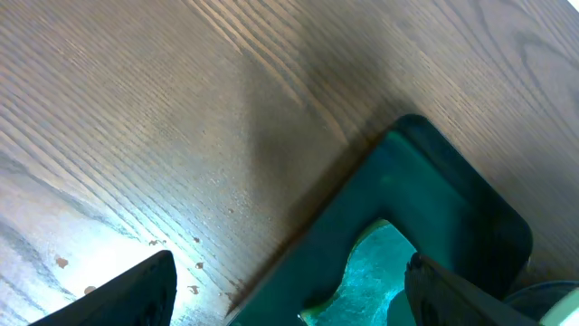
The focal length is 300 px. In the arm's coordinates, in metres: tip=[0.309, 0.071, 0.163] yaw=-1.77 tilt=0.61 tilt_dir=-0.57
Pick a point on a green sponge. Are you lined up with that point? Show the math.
Green sponge: at (356, 306)
Spot straight below the gripper: (243, 221)
Gap right in the picture ≈ 0.095 m
Gap up in the picture ≈ -0.071 m
Picture right, in the arm's axes = (cos(yaw), sin(yaw)) = (cos(-1.77), sin(-1.77)) = (-0.198, -0.980)
Picture up, in the arm's axes = (-sin(yaw), cos(yaw)) = (0.980, -0.198)
Move = gap right × picture right + gap up × picture up = 0.095 × (-0.198, -0.980) + (-0.071) × (0.980, -0.198) = (-0.088, -0.079) m
Goal = tip + move = (0.309, 0.071) + (-0.088, -0.079) = (0.221, -0.008) m
Length of the move = √((-0.088)² + (-0.079)²) = 0.118 m
Lined up (within 0.02 m)? 0.118 ≥ 0.02, so no
